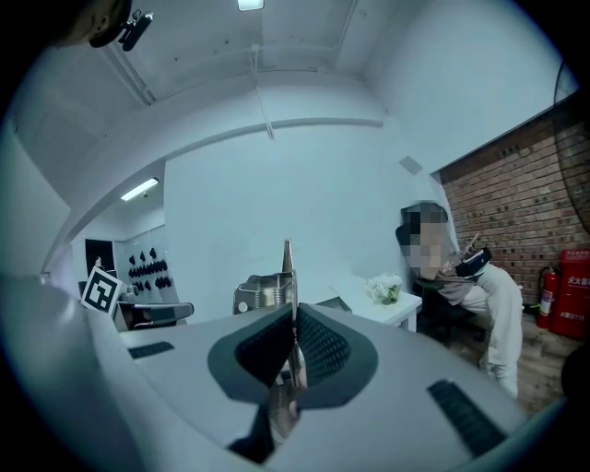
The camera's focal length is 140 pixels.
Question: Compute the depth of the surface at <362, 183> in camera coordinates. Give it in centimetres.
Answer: Around 111.6 cm

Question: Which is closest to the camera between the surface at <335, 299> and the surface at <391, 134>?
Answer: The surface at <335, 299>

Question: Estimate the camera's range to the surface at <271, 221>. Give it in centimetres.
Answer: Around 100.9 cm

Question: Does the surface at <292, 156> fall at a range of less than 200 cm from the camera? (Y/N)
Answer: Y

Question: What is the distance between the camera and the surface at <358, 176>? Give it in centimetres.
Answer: Around 112.0 cm

